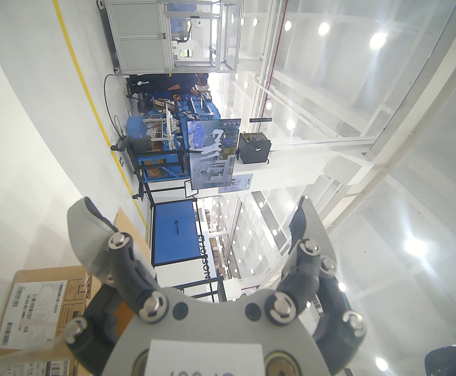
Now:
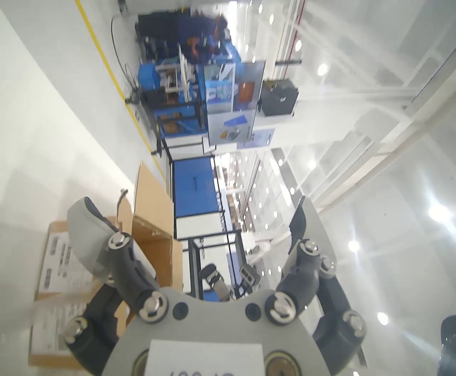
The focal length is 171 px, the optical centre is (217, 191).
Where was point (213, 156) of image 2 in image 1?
[195, 199]
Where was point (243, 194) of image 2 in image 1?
[226, 237]
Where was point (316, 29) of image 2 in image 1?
[283, 93]
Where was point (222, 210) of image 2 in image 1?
[205, 255]
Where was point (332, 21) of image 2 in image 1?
[295, 87]
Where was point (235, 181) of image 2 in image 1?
[218, 223]
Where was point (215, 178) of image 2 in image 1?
[197, 221]
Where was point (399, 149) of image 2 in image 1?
[366, 190]
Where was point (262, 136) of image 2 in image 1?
[242, 181]
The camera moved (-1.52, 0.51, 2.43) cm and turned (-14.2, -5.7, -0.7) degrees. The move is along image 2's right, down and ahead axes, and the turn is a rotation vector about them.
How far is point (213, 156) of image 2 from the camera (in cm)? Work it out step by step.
In image 1: (195, 199)
Lens distortion: small
With the camera's turn undone = (195, 199) rotated by (14.2, 5.7, 0.7) degrees = (212, 156)
Disparity in x = 212 - 213 = -1 px, too small to triangulate
Depth ≈ 419.1 cm
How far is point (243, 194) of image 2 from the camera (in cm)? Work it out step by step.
In image 1: (226, 237)
Lens distortion: small
With the camera's turn undone = (226, 237) rotated by (14.2, 5.7, 0.7) degrees = (242, 194)
Disparity in x = 242 - 243 = -1 px, too small to triangulate
Depth ≈ 875.6 cm
